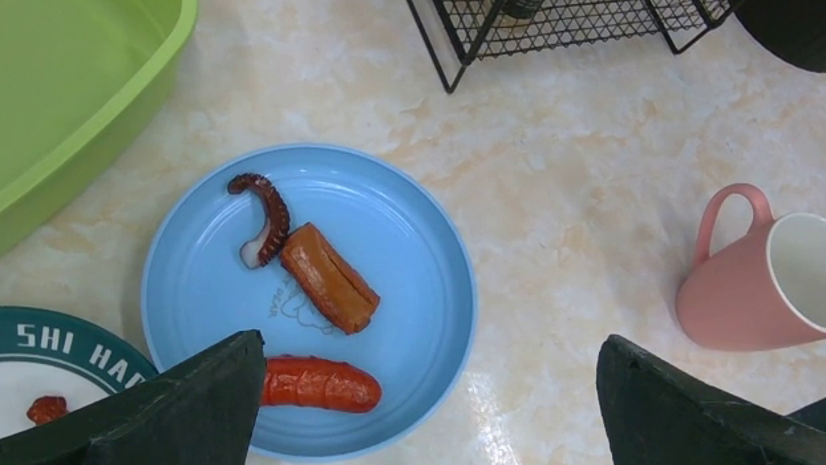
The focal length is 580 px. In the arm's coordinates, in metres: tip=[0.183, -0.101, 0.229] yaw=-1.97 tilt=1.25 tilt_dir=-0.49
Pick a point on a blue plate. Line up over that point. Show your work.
Blue plate: pixel (381, 221)
Going straight down, the gripper lands at: (335, 429)
Gap right in the image: about 0.024 m
Gap up in the image: about 0.140 m
Image right, in the arm's axes = (cos(yaw), sin(yaw)) = (cos(-1.97), sin(-1.97)) = (-0.389, -0.921)
Image up, in the arm's axes = (-sin(yaw), cos(yaw)) = (0.921, -0.389)
Move = gap right * image right + gap up * image up = 0.024 * (-0.389, -0.921) + 0.140 * (0.921, -0.389) = (0.120, -0.077) m
Target = tip + move = (0.183, -0.101) + (0.120, -0.077) = (0.303, -0.178) m
Distance to move = sqrt(0.120^2 + (-0.077)^2) = 0.143 m
Lined up before the move (within 0.02 m)? 0.143 >= 0.02, so no
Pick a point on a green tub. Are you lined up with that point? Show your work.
Green tub: pixel (15, 49)
Going straight down, the gripper lands at: (335, 429)
Gap right in the image: about -0.219 m
Gap up in the image: about 0.231 m
Image right, in the arm's axes = (cos(yaw), sin(yaw)) = (cos(-1.97), sin(-1.97)) = (-0.389, -0.921)
Image up, in the arm's axes = (-sin(yaw), cos(yaw)) = (0.921, -0.389)
Move = gap right * image right + gap up * image up = -0.219 * (-0.389, -0.921) + 0.231 * (0.921, -0.389) = (0.298, 0.112) m
Target = tip + move = (0.183, -0.101) + (0.298, 0.112) = (0.481, 0.011) m
Distance to move = sqrt(0.298^2 + 0.112^2) = 0.318 m
Lined up (within 0.02 m)? 0.318 >= 0.02, so no
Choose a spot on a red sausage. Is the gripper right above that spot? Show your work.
Red sausage: pixel (311, 381)
Going straight down, the gripper lands at: (335, 429)
Gap right in the image: about -0.016 m
Gap up in the image: about 0.025 m
Image right, in the arm's axes = (cos(yaw), sin(yaw)) = (cos(-1.97), sin(-1.97)) = (-0.389, -0.921)
Image up, in the arm's axes = (-sin(yaw), cos(yaw)) = (0.921, -0.389)
Move = gap right * image right + gap up * image up = -0.016 * (-0.389, -0.921) + 0.025 * (0.921, -0.389) = (0.029, 0.005) m
Target = tip + move = (0.183, -0.101) + (0.029, 0.005) = (0.212, -0.096) m
Distance to move = sqrt(0.029^2 + 0.005^2) = 0.029 m
Lined up (within 0.02 m)? 0.029 >= 0.02, so no
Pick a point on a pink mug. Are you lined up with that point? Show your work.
Pink mug: pixel (777, 294)
Going straight down, the gripper lands at: (335, 429)
Gap right in the image: about 0.251 m
Gap up in the image: about 0.077 m
Image right, in the arm's axes = (cos(yaw), sin(yaw)) = (cos(-1.97), sin(-1.97)) = (-0.389, -0.921)
Image up, in the arm's axes = (-sin(yaw), cos(yaw)) = (0.921, -0.389)
Move = gap right * image right + gap up * image up = 0.251 * (-0.389, -0.921) + 0.077 * (0.921, -0.389) = (-0.027, -0.261) m
Target = tip + move = (0.183, -0.101) + (-0.027, -0.261) = (0.156, -0.362) m
Distance to move = sqrt((-0.027)^2 + (-0.261)^2) = 0.262 m
Lined up (within 0.02 m)? 0.262 >= 0.02, so no
